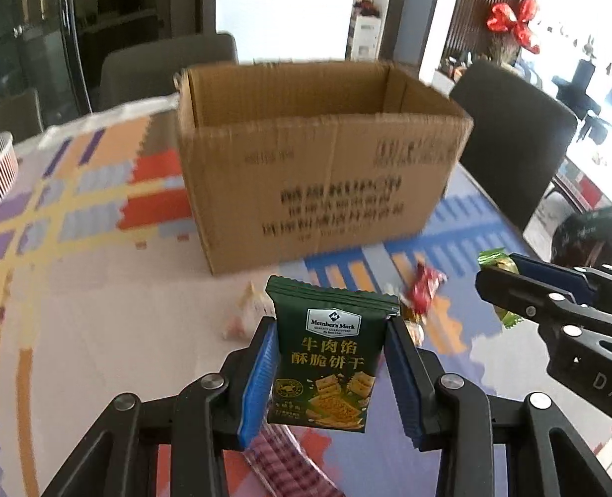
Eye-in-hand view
The surface at 271,47 or the surface at 260,103, farther from camera? Use a full sentence. Answer: Of the surface at 271,47 and the surface at 260,103, the one with the larger depth is the surface at 271,47.
From the camera's point of view, which is nearer: the surface at 325,42 or the surface at 356,195? Use a full sentence. Answer: Comparing the surface at 325,42 and the surface at 356,195, the smaller distance from the camera belongs to the surface at 356,195.
distance camera the surface at 101,183
Use a full sentence. Answer: The camera sees the surface at 101,183 at a depth of 37.0 cm.
What's the depth of the surface at 240,390 in this frame? Use a full sentence. Answer: From where the picture was taken, the surface at 240,390 is about 7.7 cm away.
